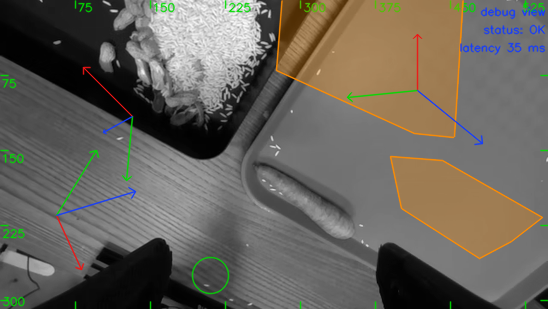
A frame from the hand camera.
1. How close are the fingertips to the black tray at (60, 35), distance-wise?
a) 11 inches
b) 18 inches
a) 11 inches
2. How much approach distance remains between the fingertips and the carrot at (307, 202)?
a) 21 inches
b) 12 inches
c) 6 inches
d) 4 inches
c) 6 inches
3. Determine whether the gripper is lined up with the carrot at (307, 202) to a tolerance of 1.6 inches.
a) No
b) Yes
a) No
